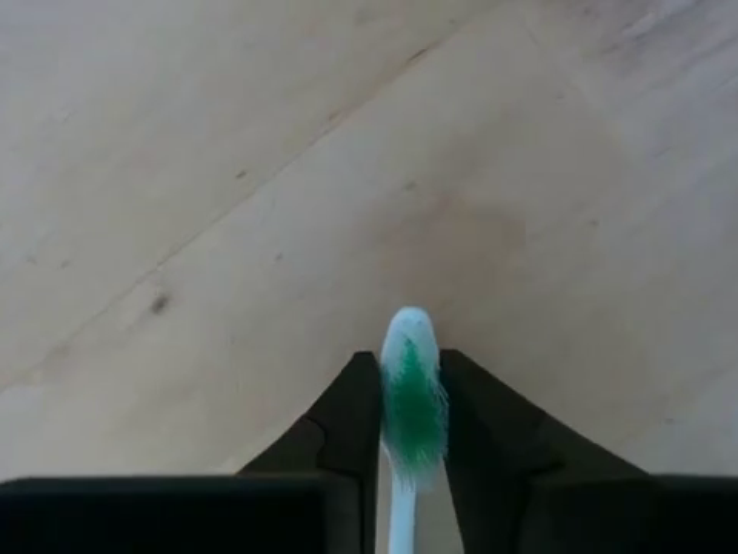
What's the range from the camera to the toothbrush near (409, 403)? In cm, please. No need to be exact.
9 cm
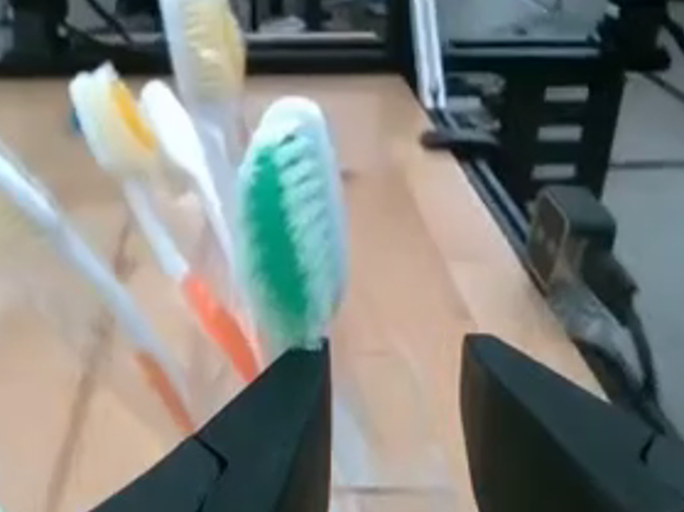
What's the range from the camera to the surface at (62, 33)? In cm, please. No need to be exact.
77 cm
